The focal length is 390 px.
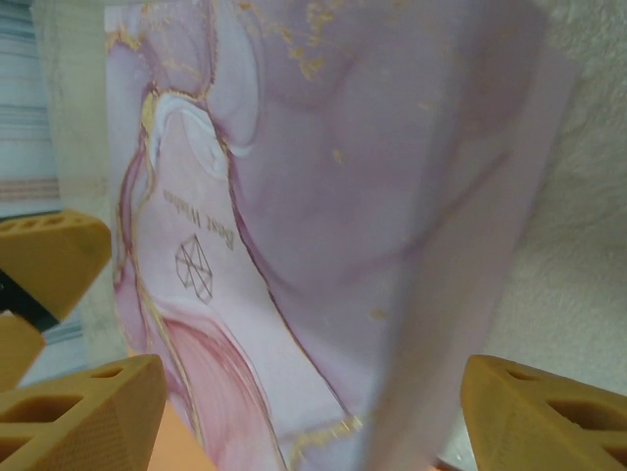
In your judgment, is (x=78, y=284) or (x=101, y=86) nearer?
(x=78, y=284)

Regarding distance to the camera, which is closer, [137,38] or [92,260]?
[137,38]

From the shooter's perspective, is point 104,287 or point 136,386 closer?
point 136,386

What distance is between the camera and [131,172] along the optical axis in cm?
14.9

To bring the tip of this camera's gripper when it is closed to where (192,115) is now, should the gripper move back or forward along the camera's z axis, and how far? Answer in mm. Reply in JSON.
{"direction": "forward", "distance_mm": 22}

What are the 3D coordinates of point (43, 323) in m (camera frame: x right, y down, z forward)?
(-0.141, 0.047, 0.201)

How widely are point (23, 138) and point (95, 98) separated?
251 mm

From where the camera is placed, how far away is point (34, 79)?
1.795 ft

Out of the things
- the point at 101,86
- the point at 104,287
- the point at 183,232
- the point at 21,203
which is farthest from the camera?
the point at 21,203

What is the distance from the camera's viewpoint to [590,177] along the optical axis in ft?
0.338

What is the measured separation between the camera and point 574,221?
0.107 m

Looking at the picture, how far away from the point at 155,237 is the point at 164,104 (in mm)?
48

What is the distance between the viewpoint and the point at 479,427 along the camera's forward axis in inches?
3.39

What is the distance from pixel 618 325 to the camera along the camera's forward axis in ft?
0.338

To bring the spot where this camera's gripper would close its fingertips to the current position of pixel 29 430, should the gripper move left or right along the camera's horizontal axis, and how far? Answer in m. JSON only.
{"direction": "left", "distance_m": 0.045}

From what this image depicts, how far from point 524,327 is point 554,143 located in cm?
5.6

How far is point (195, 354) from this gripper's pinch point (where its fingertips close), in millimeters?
60

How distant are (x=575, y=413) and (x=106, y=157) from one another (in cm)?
41.7

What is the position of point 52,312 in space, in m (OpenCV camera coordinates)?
(-0.135, 0.041, 0.199)

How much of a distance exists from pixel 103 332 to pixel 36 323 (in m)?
0.324

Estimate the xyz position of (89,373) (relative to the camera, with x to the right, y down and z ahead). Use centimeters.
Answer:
(-4.7, 3.0, 8.1)

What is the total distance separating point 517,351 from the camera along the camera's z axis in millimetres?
123

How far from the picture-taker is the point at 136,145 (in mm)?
144

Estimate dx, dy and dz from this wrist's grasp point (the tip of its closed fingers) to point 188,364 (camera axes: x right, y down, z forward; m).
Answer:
(-0.046, 0.014, 0.047)

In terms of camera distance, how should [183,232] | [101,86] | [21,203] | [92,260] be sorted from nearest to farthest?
1. [183,232]
2. [92,260]
3. [101,86]
4. [21,203]

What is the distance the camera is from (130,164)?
0.149 metres

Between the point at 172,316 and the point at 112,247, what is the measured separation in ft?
0.207
